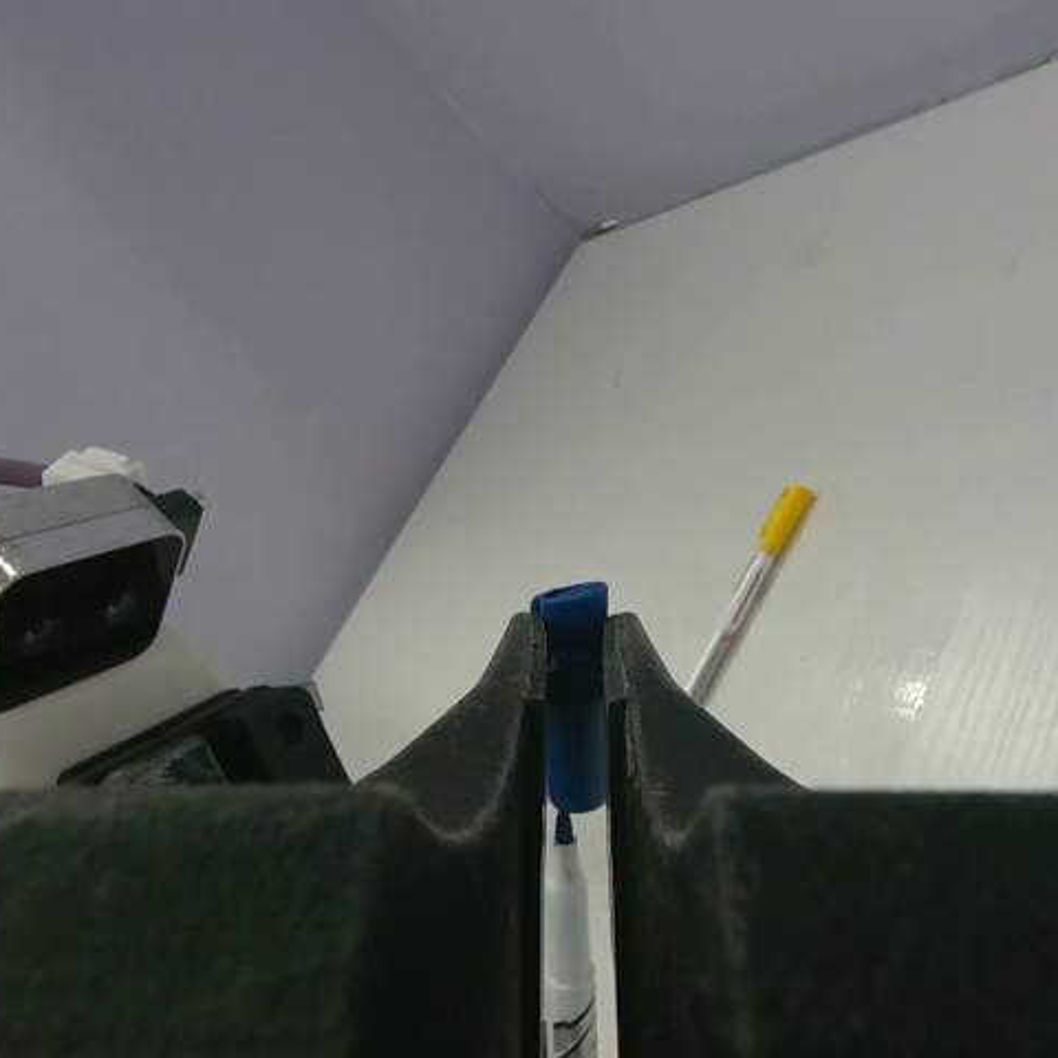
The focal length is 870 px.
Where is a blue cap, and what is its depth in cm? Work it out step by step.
Position in the image: (574, 611)
Edge pixels: (569, 587), (569, 812)
Size in pixels = 812 - 587 = 225 px
Physical size: about 3.5 cm
Depth = focal length * physical size / size in pixels = 870 * 3.5 / 225 = 13.5 cm
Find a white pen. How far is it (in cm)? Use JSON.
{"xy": [794, 501], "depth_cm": 44.5}
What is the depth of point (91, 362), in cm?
70.3
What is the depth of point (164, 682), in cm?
21.2
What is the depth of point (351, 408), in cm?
83.0
